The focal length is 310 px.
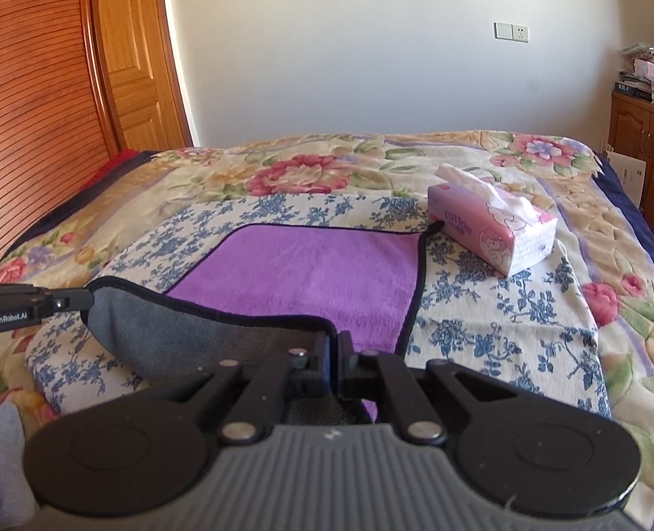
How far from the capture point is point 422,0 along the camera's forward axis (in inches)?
41.24

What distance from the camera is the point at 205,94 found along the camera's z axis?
168.7 centimetres

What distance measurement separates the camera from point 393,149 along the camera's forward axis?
0.764 m

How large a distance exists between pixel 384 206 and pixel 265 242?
188 mm

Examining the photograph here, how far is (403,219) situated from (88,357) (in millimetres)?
456

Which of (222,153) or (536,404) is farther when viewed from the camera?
(222,153)

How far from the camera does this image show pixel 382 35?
1.226m

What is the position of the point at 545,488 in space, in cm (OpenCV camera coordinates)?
(3.6, 3.7, 3.2)

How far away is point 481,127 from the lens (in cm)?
133.9

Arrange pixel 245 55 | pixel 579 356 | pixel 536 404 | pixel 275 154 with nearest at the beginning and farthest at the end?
pixel 536 404
pixel 579 356
pixel 275 154
pixel 245 55

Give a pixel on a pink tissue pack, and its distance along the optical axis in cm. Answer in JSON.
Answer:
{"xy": [494, 227], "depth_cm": 29.9}

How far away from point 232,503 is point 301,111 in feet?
5.940

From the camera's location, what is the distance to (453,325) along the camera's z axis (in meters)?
0.259

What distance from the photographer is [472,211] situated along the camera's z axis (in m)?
0.328

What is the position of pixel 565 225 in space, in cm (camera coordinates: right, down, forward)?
(38.8, -6.5, 40.4)

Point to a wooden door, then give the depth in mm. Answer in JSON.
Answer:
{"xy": [132, 65], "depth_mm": 1268}

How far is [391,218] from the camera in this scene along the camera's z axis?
451 millimetres

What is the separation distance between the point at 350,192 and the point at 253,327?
0.464m

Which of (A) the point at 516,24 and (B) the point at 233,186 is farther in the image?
(A) the point at 516,24
